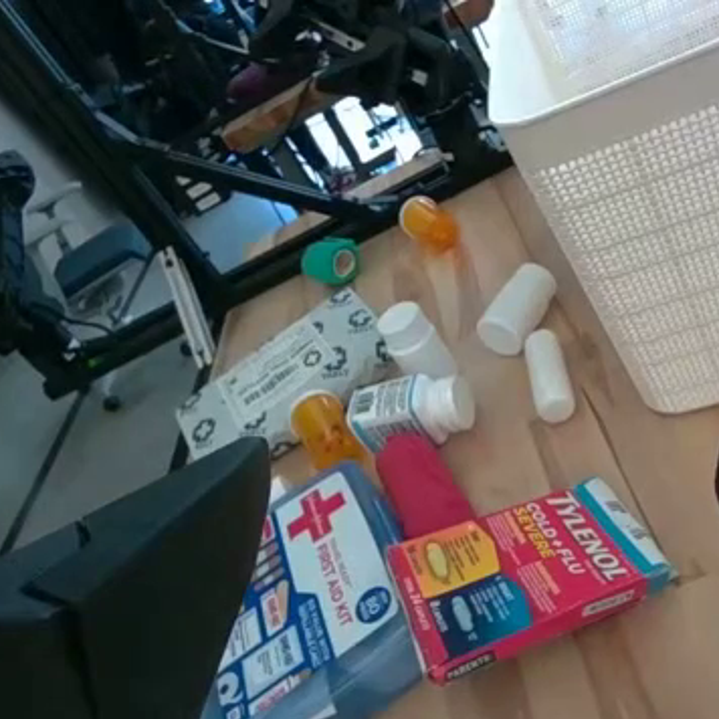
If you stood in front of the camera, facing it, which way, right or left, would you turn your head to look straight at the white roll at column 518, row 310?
left
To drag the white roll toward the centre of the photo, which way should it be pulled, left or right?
left
